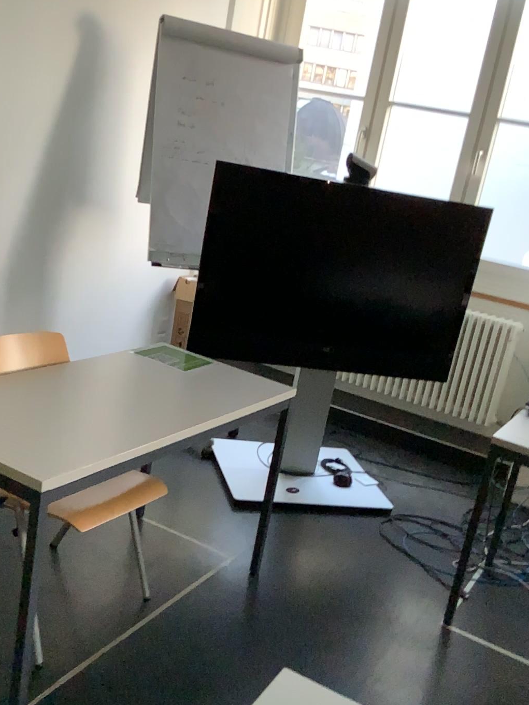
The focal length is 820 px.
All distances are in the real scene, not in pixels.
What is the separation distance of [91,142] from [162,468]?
154 centimetres

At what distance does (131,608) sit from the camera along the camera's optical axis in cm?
266

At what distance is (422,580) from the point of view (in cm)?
316

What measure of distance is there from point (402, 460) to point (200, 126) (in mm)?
2003

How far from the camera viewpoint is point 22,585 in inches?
76.3

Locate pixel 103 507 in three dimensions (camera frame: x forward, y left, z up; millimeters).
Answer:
(2253, 441, -425)

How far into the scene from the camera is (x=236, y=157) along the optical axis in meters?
3.90

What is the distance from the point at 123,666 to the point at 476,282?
3.05 m

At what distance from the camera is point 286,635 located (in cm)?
267

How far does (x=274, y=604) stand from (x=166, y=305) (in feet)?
7.19

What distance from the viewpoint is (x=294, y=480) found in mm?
3839

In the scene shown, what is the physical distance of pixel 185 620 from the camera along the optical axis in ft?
8.72

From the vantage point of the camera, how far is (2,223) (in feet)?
11.3

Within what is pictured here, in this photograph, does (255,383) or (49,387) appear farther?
(255,383)

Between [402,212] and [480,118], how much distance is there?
3.76 ft

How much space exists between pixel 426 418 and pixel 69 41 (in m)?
2.68

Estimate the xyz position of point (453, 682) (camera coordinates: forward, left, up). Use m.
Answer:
(2.59, -0.60, -1.04)

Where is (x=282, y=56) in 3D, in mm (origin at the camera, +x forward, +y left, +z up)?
(3927, -86, 1396)

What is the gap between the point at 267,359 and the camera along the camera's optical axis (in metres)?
3.71
